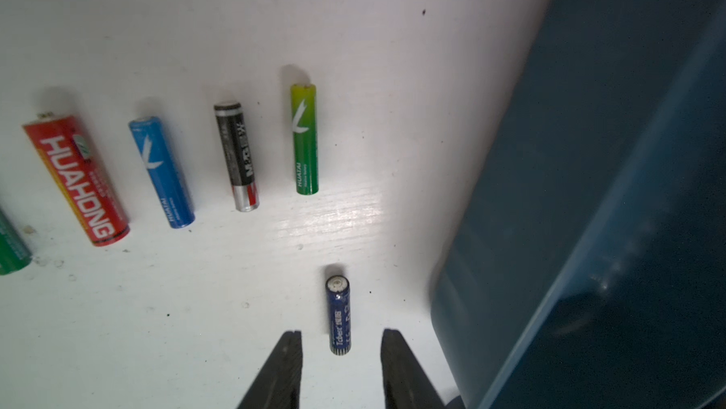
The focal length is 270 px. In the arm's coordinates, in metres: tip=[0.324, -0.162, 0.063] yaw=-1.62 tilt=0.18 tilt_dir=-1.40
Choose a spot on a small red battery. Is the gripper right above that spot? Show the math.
Small red battery: at (58, 136)
Going straight down, the gripper lands at: (327, 246)
Error right in the picture ~ -0.092 m
Error up in the picture ~ 0.064 m
Picture right, in the arm's axes = (cos(yaw), sin(yaw)) = (cos(-1.62), sin(-1.62)) = (-0.049, -0.999)
Picture up, in the arm's axes = (-sin(yaw), cos(yaw)) = (0.999, -0.049)
Move = error right * picture right + error up * picture up = -0.092 * (-0.049, -0.999) + 0.064 * (0.999, -0.049) = (0.068, 0.089) m
Target = tip + move = (0.324, -0.162) + (0.068, 0.089) = (0.392, -0.073) m
Distance to move = sqrt(0.068**2 + 0.089**2) = 0.112 m
Lined up (within 0.02 m)? 0.112 >= 0.02, so no
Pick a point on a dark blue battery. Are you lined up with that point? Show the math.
Dark blue battery: at (338, 291)
Going straight down, the gripper lands at: (327, 246)
Error right in the picture ~ 0.004 m
Error up in the picture ~ -0.019 m
Picture right, in the arm's axes = (cos(yaw), sin(yaw)) = (cos(-1.62), sin(-1.62)) = (-0.049, -0.999)
Picture up, in the arm's axes = (-sin(yaw), cos(yaw)) = (0.999, -0.049)
Move = error right * picture right + error up * picture up = 0.004 * (-0.049, -0.999) + (-0.019) * (0.999, -0.049) = (-0.019, -0.003) m
Target = tip + move = (0.324, -0.162) + (-0.019, -0.003) = (0.305, -0.165) m
Distance to move = sqrt((-0.019)**2 + (-0.003)**2) = 0.019 m
Lined up (within 0.02 m)? 0.019 < 0.02, so yes
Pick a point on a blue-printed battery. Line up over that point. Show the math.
Blue-printed battery: at (147, 129)
Going straight down, the gripper lands at: (327, 246)
Error right in the picture ~ -0.064 m
Error up in the picture ~ 0.064 m
Picture right, in the arm's axes = (cos(yaw), sin(yaw)) = (cos(-1.62), sin(-1.62)) = (-0.049, -0.999)
Picture up, in the arm's axes = (-sin(yaw), cos(yaw)) = (0.999, -0.049)
Move = error right * picture right + error up * picture up = -0.064 * (-0.049, -0.999) + 0.064 * (0.999, -0.049) = (0.067, 0.061) m
Target = tip + move = (0.324, -0.162) + (0.067, 0.061) = (0.391, -0.101) m
Distance to move = sqrt(0.067**2 + 0.061**2) = 0.091 m
Lined up before the move (within 0.02 m)? 0.091 >= 0.02, so no
